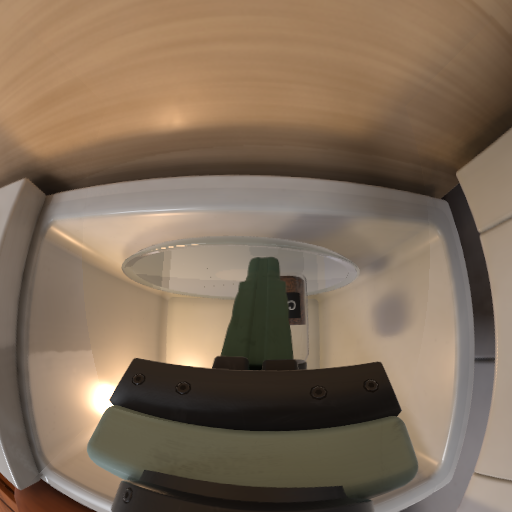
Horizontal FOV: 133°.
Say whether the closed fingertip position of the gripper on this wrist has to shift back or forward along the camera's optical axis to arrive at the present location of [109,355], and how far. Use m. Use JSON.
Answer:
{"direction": "forward", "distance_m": 0.032}

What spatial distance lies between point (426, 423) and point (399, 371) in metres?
0.062

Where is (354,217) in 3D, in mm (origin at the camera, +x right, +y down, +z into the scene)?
(62, -24, 128)

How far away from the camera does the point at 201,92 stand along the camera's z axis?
0.281ft

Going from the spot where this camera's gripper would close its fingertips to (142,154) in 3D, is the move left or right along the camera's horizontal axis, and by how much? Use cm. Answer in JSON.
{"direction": "left", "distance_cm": 8.2}

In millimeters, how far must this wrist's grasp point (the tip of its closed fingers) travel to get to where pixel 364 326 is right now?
168

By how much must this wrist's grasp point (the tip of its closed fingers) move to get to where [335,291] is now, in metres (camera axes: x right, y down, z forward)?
(0.123, 0.049, 0.174)

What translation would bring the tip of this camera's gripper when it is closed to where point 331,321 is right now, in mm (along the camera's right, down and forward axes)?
(123, 104, 186)

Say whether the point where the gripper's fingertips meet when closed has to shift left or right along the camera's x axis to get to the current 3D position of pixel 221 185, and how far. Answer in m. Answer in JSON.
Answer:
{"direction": "left", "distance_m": 0.027}

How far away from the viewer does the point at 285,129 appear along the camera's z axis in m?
0.111

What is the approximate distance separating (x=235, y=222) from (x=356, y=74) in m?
0.109

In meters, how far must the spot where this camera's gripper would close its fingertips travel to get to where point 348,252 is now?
0.080

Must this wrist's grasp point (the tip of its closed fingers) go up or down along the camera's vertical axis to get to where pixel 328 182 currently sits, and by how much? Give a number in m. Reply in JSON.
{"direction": "up", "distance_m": 0.056}

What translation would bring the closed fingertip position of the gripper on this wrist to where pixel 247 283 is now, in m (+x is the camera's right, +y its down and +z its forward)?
(-0.011, 0.007, -0.041)

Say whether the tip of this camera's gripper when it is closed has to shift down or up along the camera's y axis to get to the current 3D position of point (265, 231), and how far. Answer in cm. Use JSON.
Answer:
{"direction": "up", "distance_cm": 2.5}

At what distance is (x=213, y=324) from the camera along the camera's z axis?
382mm

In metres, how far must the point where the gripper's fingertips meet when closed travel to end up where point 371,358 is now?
0.177

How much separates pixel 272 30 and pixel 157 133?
8.6cm

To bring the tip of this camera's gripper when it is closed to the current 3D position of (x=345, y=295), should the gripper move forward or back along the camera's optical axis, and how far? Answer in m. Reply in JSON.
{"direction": "forward", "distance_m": 0.138}

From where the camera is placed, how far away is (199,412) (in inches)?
1.76
